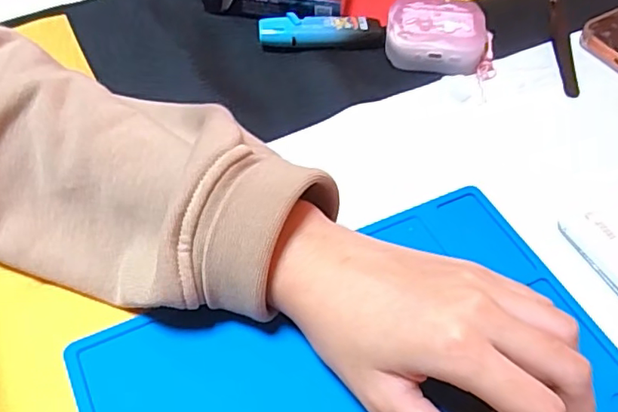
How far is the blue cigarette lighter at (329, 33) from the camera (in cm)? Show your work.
Endpoints: (258, 31), (385, 31)
True size ≈ 8.8 cm
Size in the image = 385 - 258 = 127 px
Focal length ≈ 550 px
Depth = focal length · true size / size in the image = 550 · 8.8 / 127 = 38.1 cm
